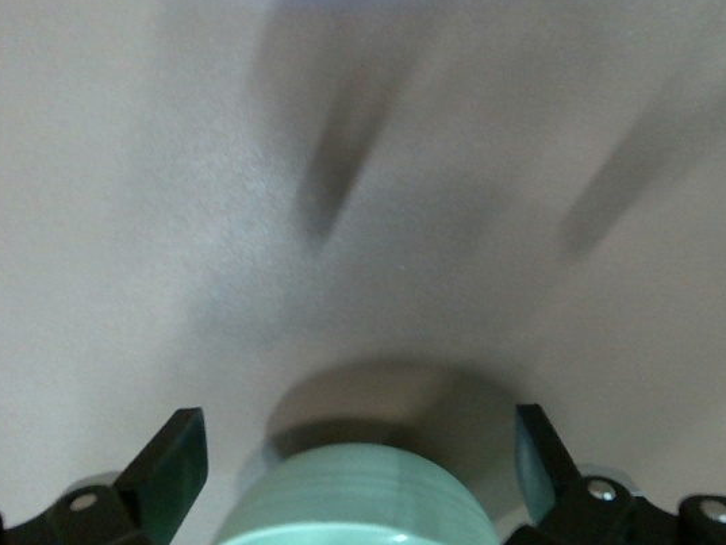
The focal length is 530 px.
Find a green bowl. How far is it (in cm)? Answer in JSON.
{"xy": [346, 494], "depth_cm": 19.2}
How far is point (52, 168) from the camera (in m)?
0.18
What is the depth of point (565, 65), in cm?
15.1
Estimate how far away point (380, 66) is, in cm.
15.4
